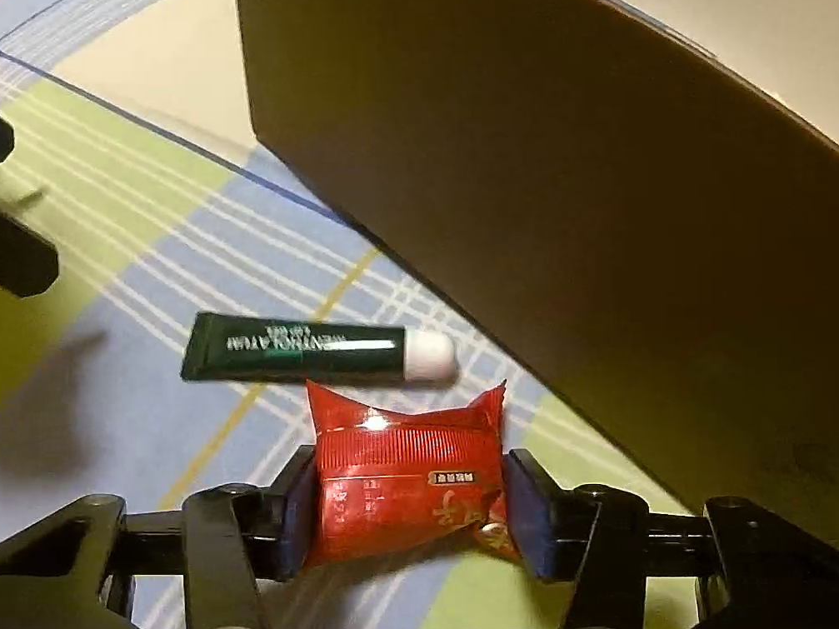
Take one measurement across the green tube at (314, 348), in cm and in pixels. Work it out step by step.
True size: about 8.0 cm
Edge pixels: (187, 346), (454, 351)
Size in the image = sqrt((454 - 187)^2 + (351 - 346)^2) = 267 px
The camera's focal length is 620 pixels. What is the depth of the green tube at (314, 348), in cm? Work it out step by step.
Distance from the camera = focal length * true size / size in the image = 620 * 8.0 / 267 = 18.6 cm
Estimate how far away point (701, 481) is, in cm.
15.3
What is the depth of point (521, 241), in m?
0.155
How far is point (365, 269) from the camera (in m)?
0.207
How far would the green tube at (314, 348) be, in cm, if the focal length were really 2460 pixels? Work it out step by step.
Distance from the camera = focal length * true size / size in the image = 2460 * 8.0 / 267 = 73.7 cm
